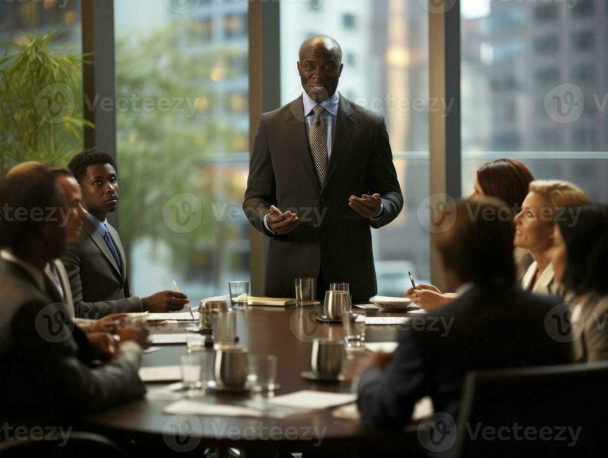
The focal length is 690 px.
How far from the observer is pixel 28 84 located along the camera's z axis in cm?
439

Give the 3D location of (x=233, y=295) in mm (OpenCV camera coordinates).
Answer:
(-320, 299, 3113)

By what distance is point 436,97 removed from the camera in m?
4.61

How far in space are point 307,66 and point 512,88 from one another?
1.98 m

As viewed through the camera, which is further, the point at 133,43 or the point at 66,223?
the point at 133,43

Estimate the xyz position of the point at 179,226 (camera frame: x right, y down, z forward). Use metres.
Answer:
(-0.95, -0.02, 5.26)

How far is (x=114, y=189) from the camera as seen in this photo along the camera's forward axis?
325 cm

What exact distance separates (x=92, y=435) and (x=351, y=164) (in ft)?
7.59

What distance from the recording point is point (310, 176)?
11.5 feet

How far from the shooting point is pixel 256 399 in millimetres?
1607

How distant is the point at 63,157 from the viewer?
14.6 ft

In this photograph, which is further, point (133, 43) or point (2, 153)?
point (133, 43)

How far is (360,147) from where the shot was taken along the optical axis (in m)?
3.56

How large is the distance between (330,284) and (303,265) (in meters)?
0.37

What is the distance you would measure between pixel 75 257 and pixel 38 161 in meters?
1.71

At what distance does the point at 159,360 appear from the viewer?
2036mm

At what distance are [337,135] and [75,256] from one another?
1440 mm

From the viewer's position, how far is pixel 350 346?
7.16 feet

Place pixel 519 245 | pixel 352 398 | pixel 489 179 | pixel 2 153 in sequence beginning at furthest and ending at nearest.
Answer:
pixel 2 153
pixel 489 179
pixel 519 245
pixel 352 398

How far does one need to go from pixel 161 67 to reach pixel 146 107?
13.9 inches

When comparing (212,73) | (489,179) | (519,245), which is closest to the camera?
(519,245)

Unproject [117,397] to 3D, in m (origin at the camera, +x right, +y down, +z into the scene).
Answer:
(-0.43, 0.39, 1.58)

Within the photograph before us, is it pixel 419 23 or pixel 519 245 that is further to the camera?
pixel 419 23
